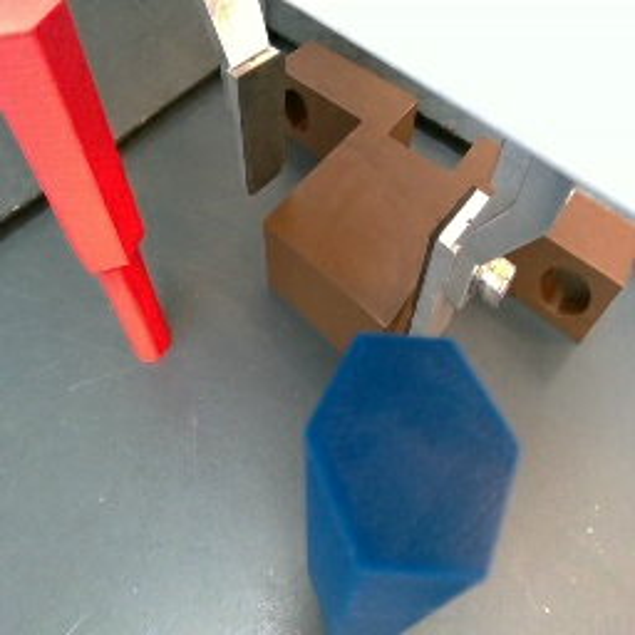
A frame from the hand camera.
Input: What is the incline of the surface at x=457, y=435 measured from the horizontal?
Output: 4 degrees
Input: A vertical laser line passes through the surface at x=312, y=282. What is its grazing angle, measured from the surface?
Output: 0 degrees
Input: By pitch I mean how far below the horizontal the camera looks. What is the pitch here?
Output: 54 degrees
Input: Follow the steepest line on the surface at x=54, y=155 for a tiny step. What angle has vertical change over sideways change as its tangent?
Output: 88 degrees
